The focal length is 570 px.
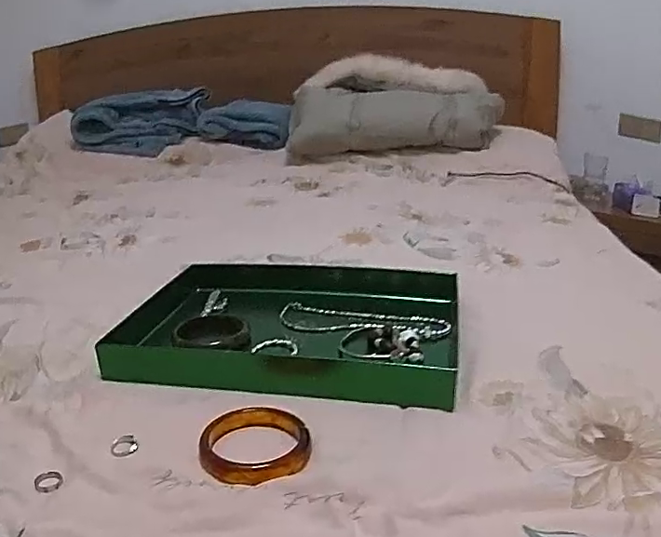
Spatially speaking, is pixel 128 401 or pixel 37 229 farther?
pixel 37 229

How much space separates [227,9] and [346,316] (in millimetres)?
1677

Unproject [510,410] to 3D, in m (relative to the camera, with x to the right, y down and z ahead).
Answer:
(0.136, 0.101, 0.405)

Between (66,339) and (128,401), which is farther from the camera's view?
(66,339)

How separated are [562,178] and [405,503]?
1253 millimetres

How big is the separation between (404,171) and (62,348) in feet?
3.297

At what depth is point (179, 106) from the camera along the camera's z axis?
5.448 ft

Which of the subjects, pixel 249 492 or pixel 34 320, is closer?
pixel 249 492

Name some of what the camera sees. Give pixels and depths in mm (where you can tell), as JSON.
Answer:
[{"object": "green tray", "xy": [275, 376], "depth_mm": 435}, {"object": "dark bangle", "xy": [211, 332]}, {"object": "amber bangle", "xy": [256, 446]}]

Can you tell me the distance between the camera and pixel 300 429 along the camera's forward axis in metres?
0.380

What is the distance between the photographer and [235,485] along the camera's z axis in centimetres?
33.5

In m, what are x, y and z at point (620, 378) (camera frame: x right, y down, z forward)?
(0.254, 0.082, 0.452)

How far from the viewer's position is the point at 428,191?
119.9 centimetres

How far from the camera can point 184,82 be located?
194.4 centimetres

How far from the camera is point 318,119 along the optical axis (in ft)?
4.798

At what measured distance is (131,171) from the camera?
1.573 meters

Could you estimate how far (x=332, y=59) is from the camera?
1.861 m

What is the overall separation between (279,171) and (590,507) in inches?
47.16
